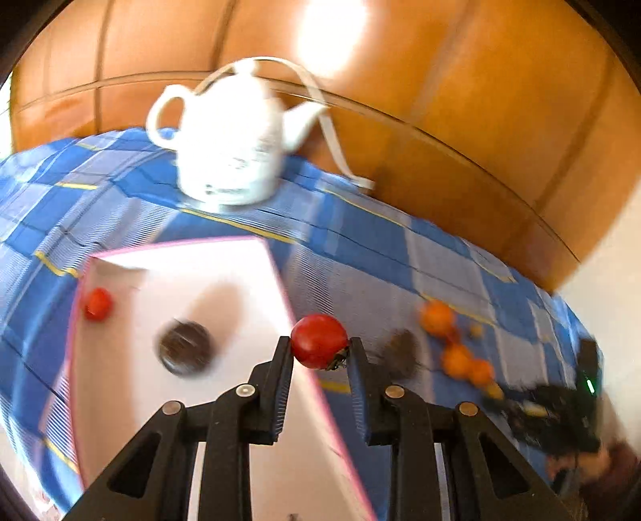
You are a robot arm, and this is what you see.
[request] Suppose a haze effect is added that grows stronger toward the top of the picture; which of the white electric kettle or the red tomato near [319, 337] looks hazier?
[reply] the white electric kettle
[request] If the red tomato near [319, 337] were moved to exactly where the white electric kettle is, would it look smaller in the photo?
[reply] yes
[request] Sorting the red tomato near [319, 337] and the white electric kettle by pixel row counted from the top, largest first, which ends up first in the list: the red tomato near [319, 337] or the white electric kettle?
[reply] the red tomato
